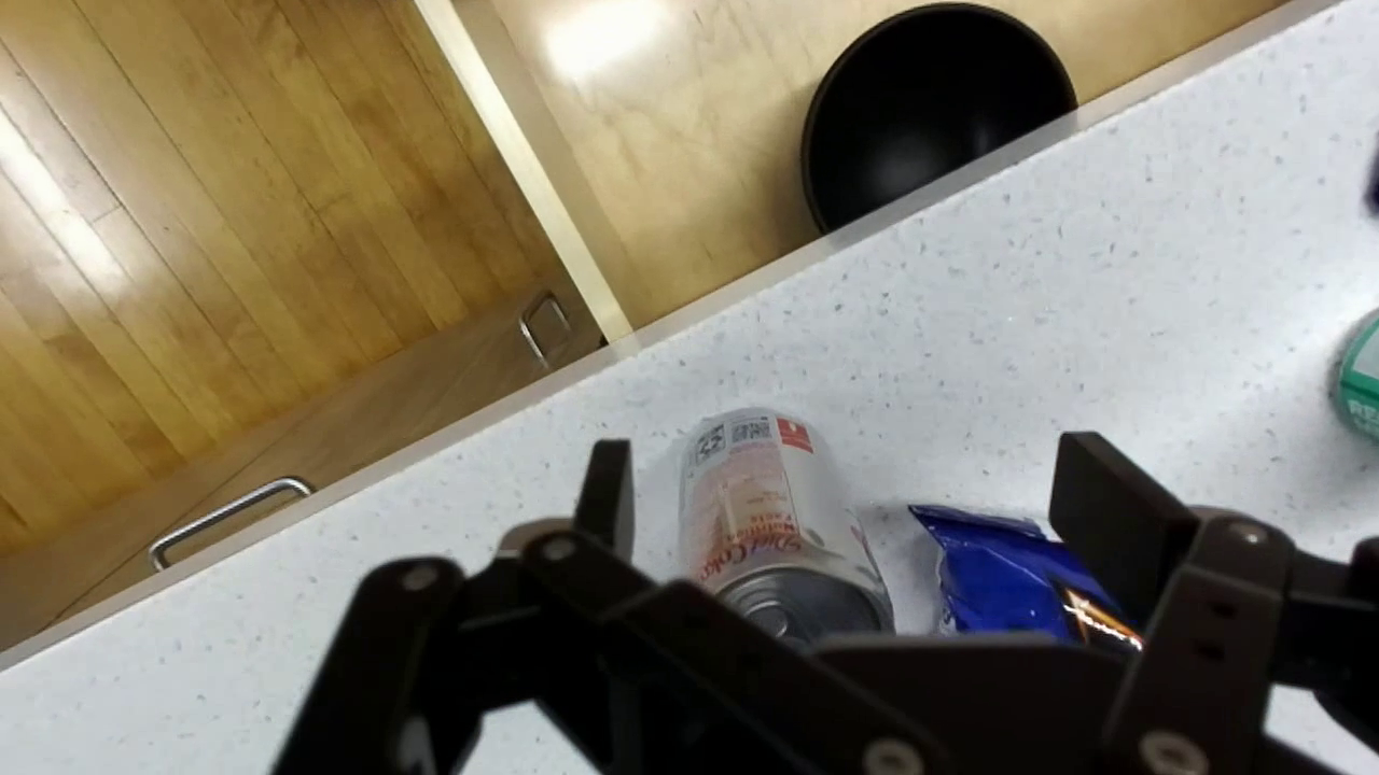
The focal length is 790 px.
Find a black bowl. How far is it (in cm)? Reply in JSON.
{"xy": [945, 82], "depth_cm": 35.4}
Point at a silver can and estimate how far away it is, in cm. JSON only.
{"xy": [772, 541], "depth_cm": 20.0}
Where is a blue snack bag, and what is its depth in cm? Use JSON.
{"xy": [1017, 585], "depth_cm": 25.7}
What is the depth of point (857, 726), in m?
0.074
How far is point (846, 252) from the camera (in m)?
0.268
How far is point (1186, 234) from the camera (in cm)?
27.1
